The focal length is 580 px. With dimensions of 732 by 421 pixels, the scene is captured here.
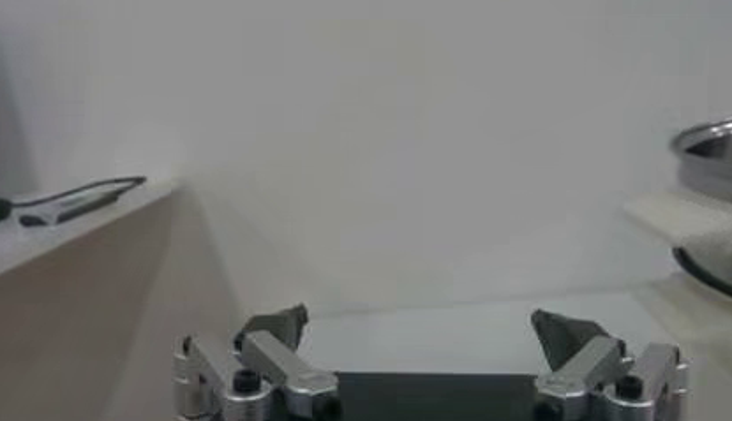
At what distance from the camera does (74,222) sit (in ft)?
1.728

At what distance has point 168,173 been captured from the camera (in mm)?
748

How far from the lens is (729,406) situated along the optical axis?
35.6 cm

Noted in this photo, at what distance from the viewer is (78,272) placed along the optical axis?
80.2cm

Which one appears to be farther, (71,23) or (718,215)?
(71,23)

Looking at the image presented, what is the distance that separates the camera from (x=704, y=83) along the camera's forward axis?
24.74 inches

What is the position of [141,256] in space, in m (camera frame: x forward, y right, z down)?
(0.784, -0.293, 0.059)

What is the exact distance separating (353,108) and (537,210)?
0.253 m

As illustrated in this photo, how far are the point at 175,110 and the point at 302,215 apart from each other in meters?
0.205

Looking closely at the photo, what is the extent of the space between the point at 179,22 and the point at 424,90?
0.308 metres

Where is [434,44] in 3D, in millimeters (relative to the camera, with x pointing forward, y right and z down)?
(664, 81, -193)

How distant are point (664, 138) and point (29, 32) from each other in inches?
30.92

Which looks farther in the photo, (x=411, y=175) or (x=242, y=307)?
(x=242, y=307)

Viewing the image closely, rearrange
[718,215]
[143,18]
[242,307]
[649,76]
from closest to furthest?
[718,215] < [649,76] < [143,18] < [242,307]

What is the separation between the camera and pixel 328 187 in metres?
0.723

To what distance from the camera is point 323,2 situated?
0.671 meters

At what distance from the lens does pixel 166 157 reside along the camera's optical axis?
0.745 metres

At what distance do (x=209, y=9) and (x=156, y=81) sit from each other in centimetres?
11.2

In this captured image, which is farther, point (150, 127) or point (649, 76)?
point (150, 127)

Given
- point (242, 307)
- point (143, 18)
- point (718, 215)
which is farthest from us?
point (242, 307)

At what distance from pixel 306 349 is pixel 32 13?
535 mm

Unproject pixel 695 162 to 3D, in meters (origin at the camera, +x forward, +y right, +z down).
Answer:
(0.336, 0.199, -0.028)

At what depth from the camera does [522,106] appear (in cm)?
66.5
